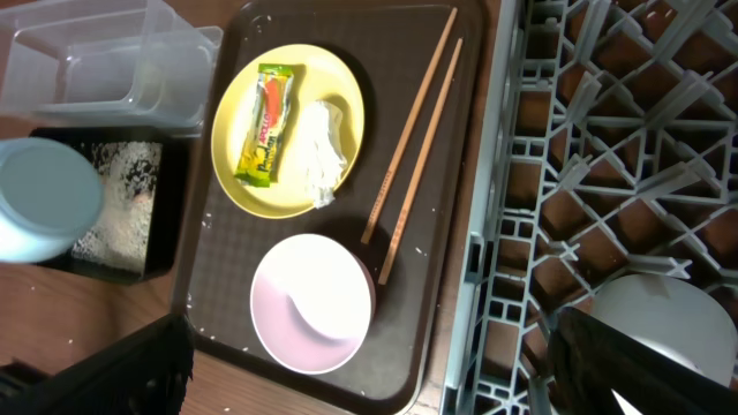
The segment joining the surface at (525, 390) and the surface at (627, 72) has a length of 263 mm.
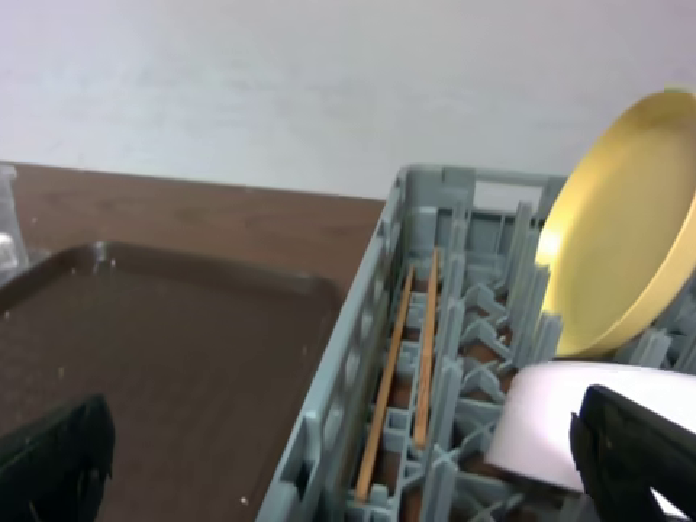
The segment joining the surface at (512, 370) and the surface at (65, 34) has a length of 666 mm.
